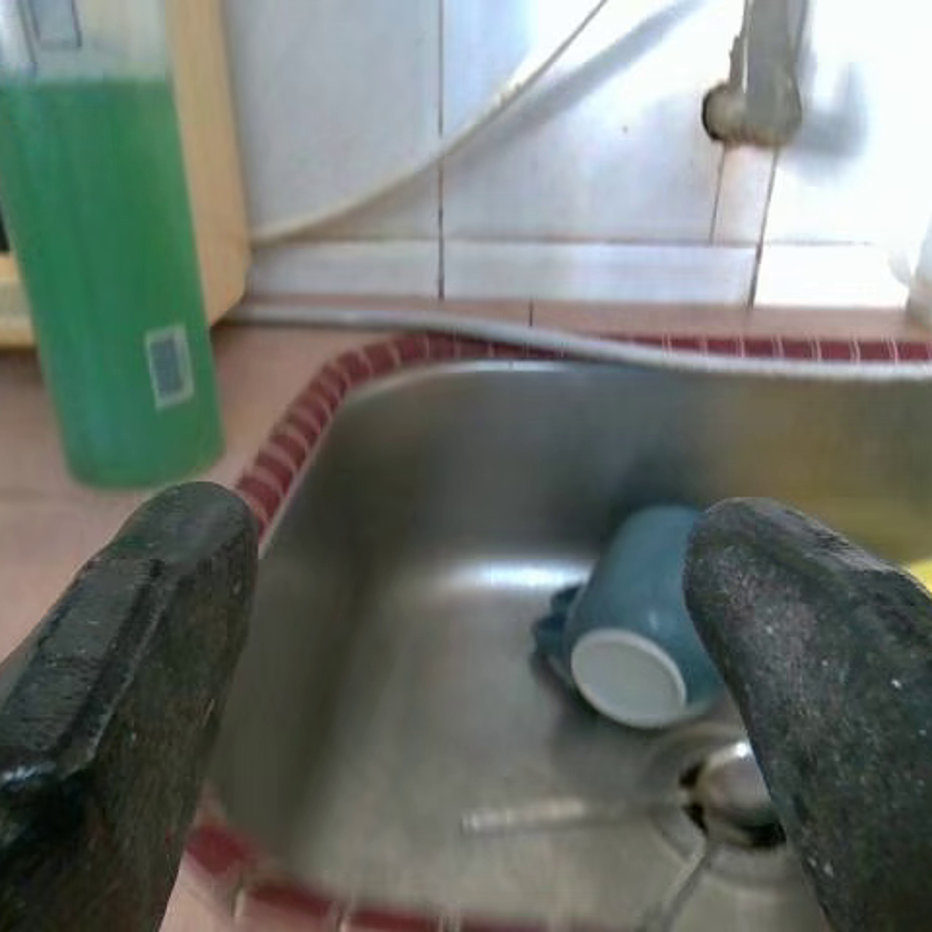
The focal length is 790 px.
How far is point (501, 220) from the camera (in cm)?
46.9
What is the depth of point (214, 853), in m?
0.15
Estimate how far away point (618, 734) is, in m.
0.39
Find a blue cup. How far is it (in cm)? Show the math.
Pixel: (618, 635)
Endpoints: (611, 540), (638, 726)
Apparent size = sqrt((638 - 611)**2 + (726 - 540)**2) = 188 px
Physical size ~ 9.2 cm
Depth = focal length * physical size / apparent size = 790 * 9.2 / 188 = 38.7 cm
